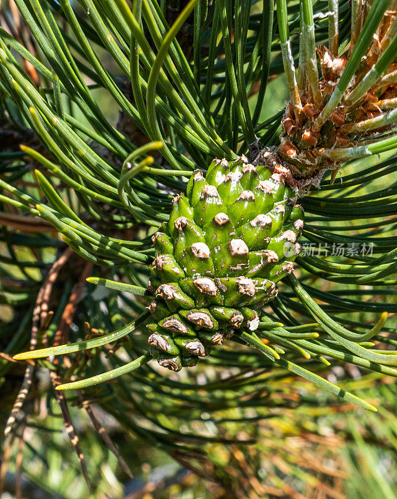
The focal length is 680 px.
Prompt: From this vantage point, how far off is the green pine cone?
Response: By my estimate, the green pine cone is 195 millimetres from the camera.

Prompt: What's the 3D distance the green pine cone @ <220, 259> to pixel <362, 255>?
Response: The straight-line distance between the green pine cone @ <220, 259> and pixel <362, 255> is 74 millimetres.

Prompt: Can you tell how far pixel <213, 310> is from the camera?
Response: Pixel <213, 310> is at a depth of 198 millimetres.

